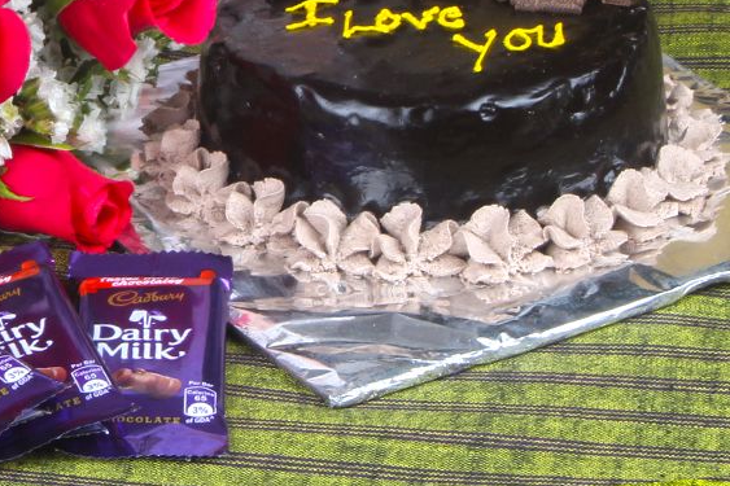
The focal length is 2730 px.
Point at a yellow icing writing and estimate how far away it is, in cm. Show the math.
Position in the image: (422, 23)
Endpoints: (287, 11), (564, 42)
Size in the image = √((564 - 287)² + (42 - 11)²) = 279 px
Real size ≈ 8.7 cm
Distance = focal length · real size / size in the image = 2730 · 8.7 / 279 = 85.1 cm
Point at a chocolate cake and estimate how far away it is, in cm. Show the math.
Position in the image: (432, 64)
Endpoints: (202, 60), (661, 68)
Size in the image = √((661 - 202)² + (68 - 60)²) = 459 px
Real size ≈ 14.2 cm
Distance = focal length · real size / size in the image = 2730 · 14.2 / 459 = 84.5 cm
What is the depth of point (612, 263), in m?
0.821
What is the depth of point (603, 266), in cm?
82.0
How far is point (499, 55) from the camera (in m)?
0.835
